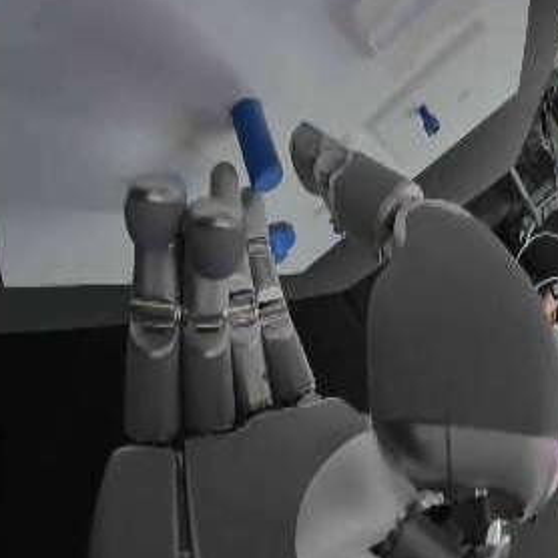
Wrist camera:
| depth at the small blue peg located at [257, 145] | 11.4cm |
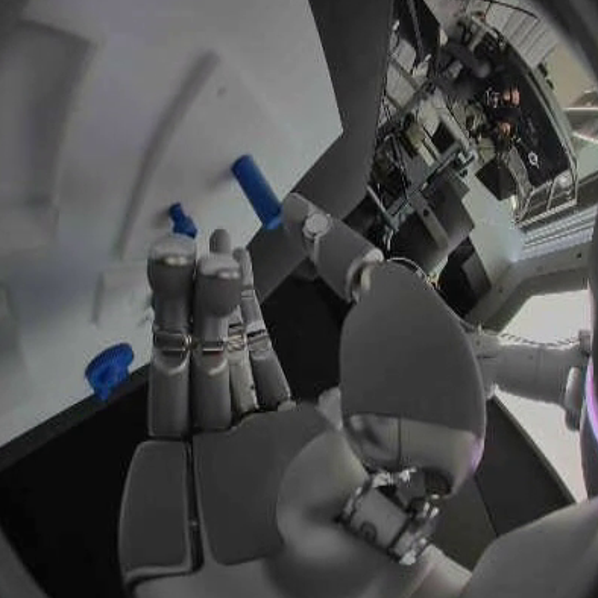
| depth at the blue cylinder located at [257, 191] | 11.5cm |
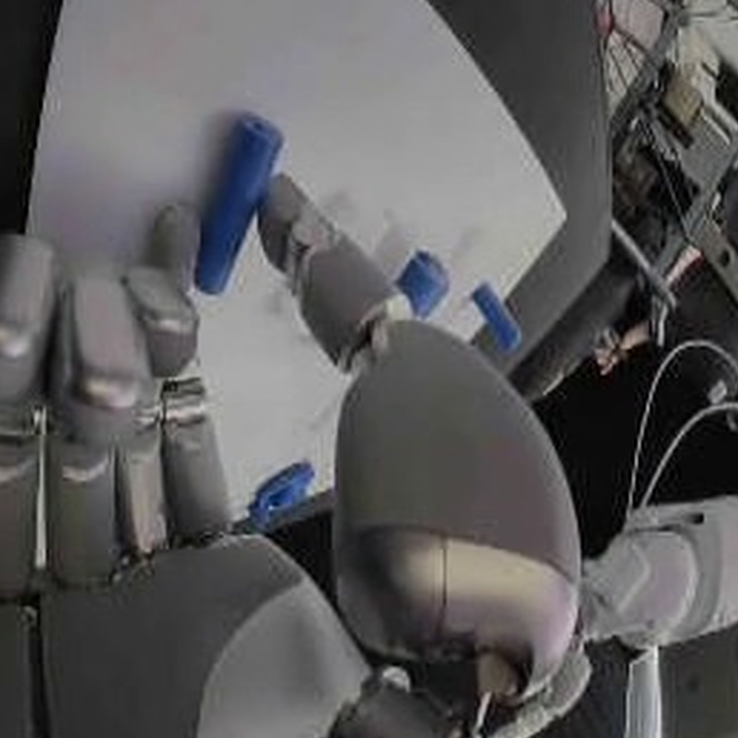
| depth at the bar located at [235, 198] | 10.4cm |
